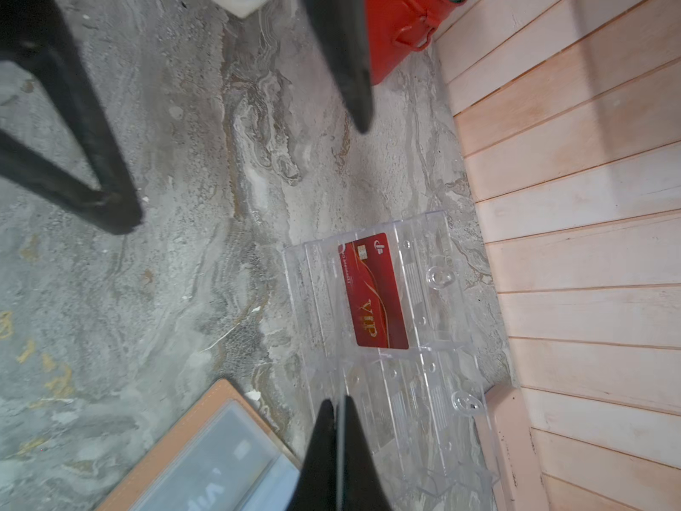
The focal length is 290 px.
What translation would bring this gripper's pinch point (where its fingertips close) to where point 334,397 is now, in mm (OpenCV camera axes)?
(-5, 72, 169)

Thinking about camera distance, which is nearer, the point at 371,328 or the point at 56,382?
the point at 56,382

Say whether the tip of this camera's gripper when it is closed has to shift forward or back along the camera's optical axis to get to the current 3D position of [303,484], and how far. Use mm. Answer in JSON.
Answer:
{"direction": "back", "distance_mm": 33}

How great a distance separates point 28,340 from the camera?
0.164 metres

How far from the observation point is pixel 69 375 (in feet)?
0.562

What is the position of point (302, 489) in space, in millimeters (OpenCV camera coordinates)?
(-8, 47, 61)

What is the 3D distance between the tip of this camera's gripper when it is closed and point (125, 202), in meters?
0.101

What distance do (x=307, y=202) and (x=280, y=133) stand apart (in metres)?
0.065

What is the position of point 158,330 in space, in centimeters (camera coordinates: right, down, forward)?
(-12.7, 4.9, 19.8)

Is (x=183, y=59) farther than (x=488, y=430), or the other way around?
(x=488, y=430)

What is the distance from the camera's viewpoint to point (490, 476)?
0.368m

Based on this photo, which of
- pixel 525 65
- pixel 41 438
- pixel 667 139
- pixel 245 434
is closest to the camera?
pixel 41 438

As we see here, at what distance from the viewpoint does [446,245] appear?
381mm

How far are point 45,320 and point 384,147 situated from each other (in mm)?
328

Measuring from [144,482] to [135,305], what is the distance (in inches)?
4.11

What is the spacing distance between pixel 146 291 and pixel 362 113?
0.643ft

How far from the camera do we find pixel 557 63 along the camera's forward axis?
14.15 inches

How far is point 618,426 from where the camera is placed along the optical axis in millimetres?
394

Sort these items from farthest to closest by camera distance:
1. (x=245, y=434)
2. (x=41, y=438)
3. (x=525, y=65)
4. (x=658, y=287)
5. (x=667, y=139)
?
(x=525, y=65) > (x=658, y=287) > (x=667, y=139) > (x=245, y=434) > (x=41, y=438)

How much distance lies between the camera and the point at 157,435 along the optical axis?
192mm

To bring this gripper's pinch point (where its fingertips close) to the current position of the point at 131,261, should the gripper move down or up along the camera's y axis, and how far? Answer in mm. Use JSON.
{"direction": "up", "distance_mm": 46}

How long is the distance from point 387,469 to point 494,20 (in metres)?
0.547

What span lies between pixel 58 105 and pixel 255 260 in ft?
0.537

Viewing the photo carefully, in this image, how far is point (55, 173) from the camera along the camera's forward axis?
0.085 m

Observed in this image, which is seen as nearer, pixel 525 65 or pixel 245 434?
pixel 245 434

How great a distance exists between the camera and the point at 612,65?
12.73 inches

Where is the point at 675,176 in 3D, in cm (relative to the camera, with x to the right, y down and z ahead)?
(35.6, -7.8, 30.7)
